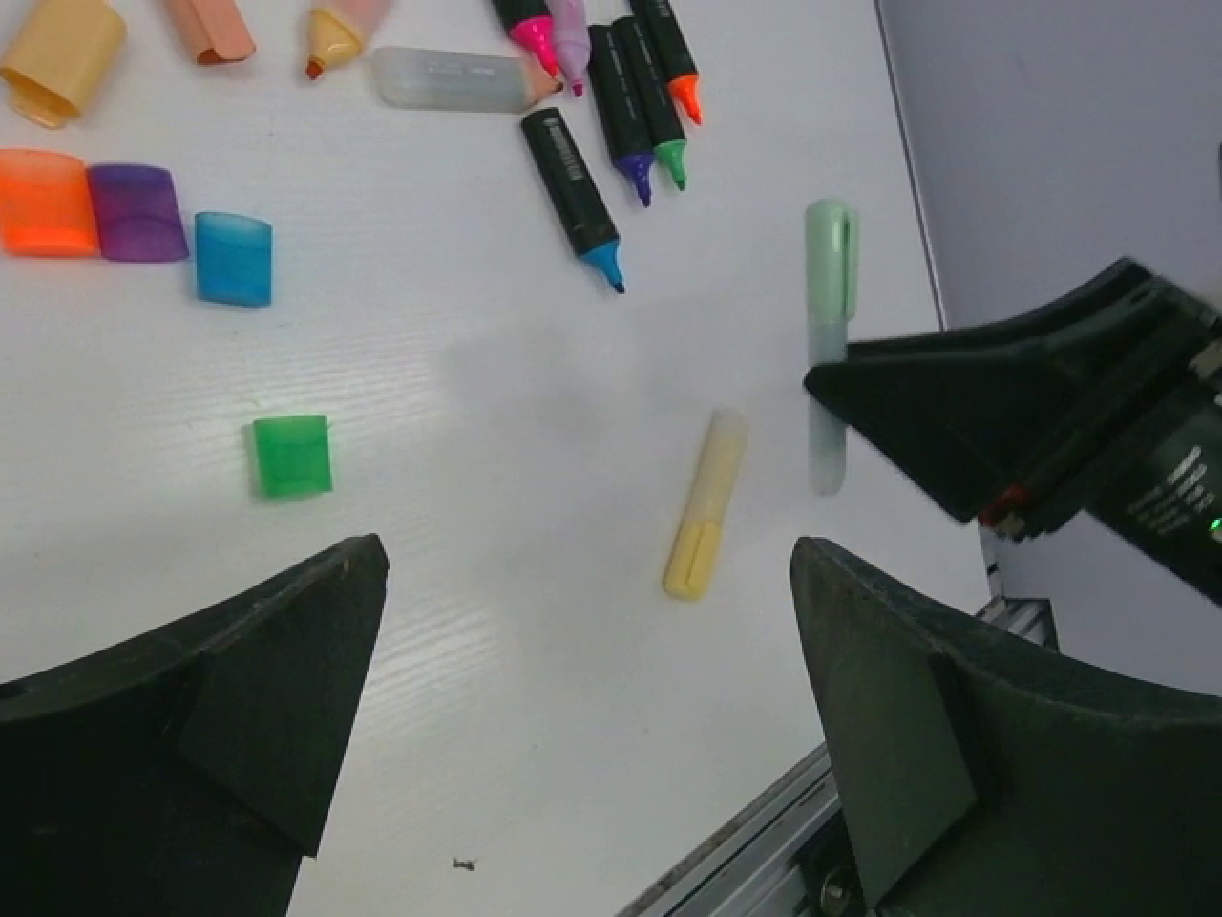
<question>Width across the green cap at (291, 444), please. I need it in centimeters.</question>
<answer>2.4</answer>
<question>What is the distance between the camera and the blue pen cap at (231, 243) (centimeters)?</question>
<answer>27.3</answer>
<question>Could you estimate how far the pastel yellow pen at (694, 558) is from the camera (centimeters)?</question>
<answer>41.3</answer>
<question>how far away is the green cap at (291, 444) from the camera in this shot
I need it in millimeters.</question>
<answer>283</answer>
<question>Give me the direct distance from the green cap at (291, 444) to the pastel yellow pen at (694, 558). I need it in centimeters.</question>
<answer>21.9</answer>
